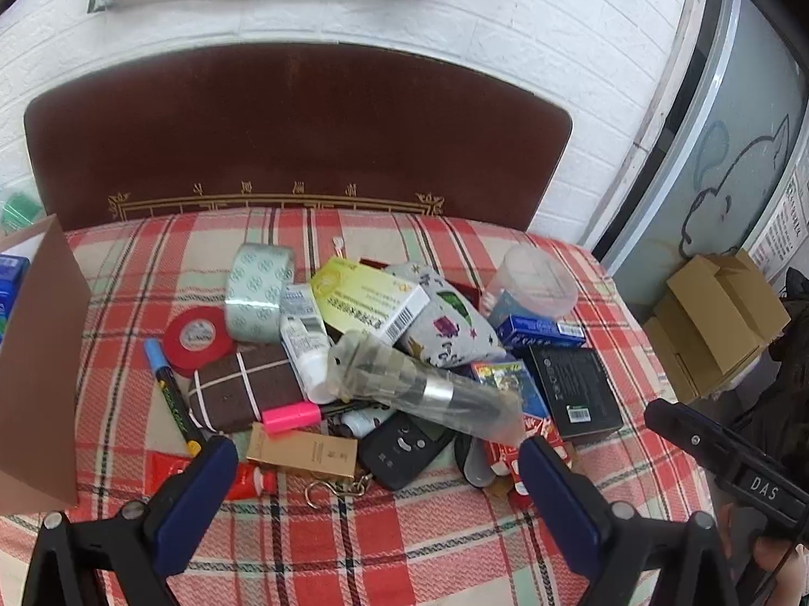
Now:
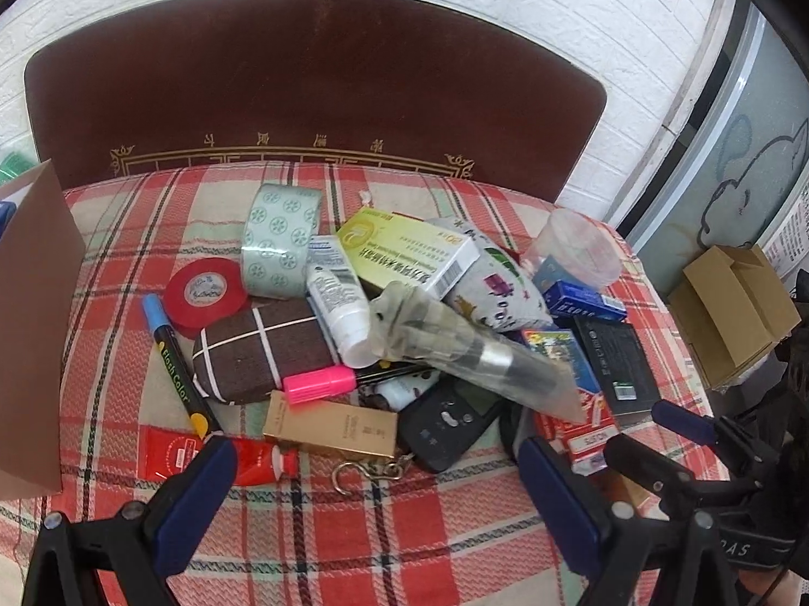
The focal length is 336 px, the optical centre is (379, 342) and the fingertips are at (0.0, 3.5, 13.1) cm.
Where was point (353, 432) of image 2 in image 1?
[319, 456]
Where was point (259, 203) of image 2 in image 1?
[238, 263]
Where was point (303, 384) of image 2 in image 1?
[277, 417]
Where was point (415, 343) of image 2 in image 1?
[364, 383]
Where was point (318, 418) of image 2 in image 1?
[291, 445]
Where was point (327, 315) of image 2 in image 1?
[296, 360]
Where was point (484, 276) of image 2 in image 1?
[433, 319]
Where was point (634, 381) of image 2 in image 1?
[589, 403]
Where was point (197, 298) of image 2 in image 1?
[191, 342]
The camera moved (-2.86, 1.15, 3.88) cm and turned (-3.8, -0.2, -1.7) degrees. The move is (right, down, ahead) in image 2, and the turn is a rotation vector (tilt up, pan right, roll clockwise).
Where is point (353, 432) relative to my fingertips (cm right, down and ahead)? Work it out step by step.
Same point in image 1: (319, 456)
Lens distortion: too large to triangulate
Estimated depth ≈ 19.6 cm
Right of the camera ≈ -1.6 cm
Down from the camera ≈ 5.4 cm
Offset = (right, down, depth) − fingertips = (-1.6, 5.4, 19.6) − (0.0, 3.5, 13.1) = (-1.6, 1.9, 6.5) cm
Between the fingers? no
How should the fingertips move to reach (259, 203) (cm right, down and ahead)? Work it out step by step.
Same point in image 1: (238, 263)
Lens distortion: too large to triangulate
Estimated depth ≈ 20.0 cm
Right of the camera ≈ -8.1 cm
Down from the camera ≈ -9.3 cm
Offset = (right, down, depth) − fingertips = (-8.1, -9.3, 20.0) − (0.0, 3.5, 13.1) = (-8.1, -12.8, 6.9) cm
Between the fingers? no
